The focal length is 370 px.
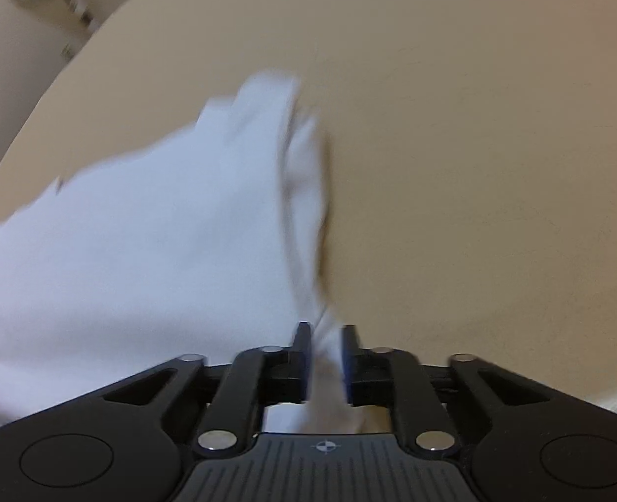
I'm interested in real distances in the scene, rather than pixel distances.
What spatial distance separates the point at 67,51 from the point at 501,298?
284.9 cm

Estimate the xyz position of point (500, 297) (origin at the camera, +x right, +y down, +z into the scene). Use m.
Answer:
(0.102, 0.025, 0.178)

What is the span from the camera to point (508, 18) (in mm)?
306

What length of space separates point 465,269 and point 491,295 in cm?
2.1

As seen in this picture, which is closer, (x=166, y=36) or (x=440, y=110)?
(x=440, y=110)

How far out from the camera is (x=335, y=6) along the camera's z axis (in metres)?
0.418

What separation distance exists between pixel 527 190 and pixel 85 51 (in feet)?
4.082

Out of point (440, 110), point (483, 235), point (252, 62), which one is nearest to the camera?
point (483, 235)

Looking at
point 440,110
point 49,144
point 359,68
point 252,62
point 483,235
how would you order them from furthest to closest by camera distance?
1. point 49,144
2. point 252,62
3. point 359,68
4. point 440,110
5. point 483,235

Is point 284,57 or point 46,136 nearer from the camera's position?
point 284,57

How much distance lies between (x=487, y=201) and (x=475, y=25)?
241 mm

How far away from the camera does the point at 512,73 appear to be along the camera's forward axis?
0.849ft

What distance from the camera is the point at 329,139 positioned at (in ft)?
0.922

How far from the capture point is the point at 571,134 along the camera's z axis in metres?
0.210

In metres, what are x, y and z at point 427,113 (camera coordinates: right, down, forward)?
(0.091, -0.107, 0.263)

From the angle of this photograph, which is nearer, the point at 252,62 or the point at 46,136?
the point at 252,62

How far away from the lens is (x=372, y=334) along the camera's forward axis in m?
0.193

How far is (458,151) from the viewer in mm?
235

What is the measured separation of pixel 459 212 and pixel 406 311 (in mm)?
71

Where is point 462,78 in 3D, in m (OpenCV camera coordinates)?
(0.128, -0.147, 0.272)

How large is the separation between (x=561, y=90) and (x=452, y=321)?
22.1cm

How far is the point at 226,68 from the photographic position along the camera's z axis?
0.406 meters

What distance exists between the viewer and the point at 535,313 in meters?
0.167
